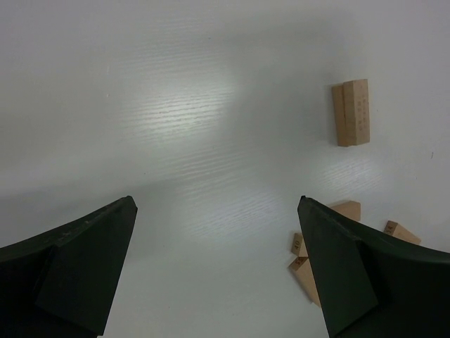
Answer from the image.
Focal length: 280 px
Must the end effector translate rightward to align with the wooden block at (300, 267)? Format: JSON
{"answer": true}

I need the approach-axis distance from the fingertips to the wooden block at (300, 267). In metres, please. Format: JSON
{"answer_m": 0.040}

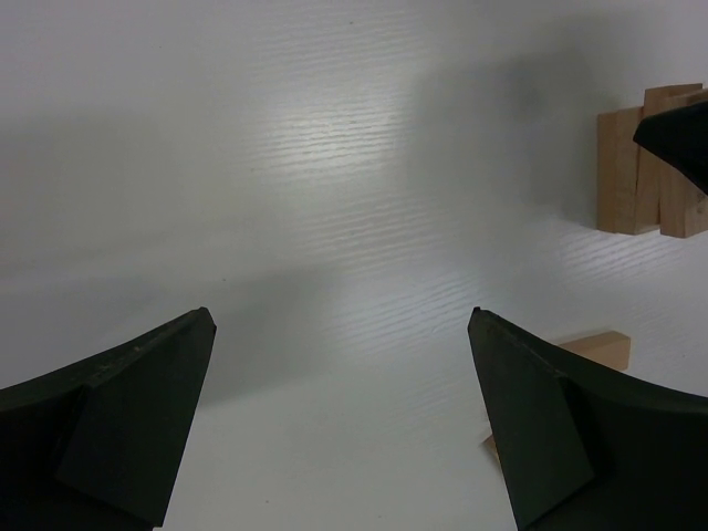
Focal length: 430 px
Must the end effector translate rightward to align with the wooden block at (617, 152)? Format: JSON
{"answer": true}

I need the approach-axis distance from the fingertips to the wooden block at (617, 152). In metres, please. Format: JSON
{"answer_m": 0.136}

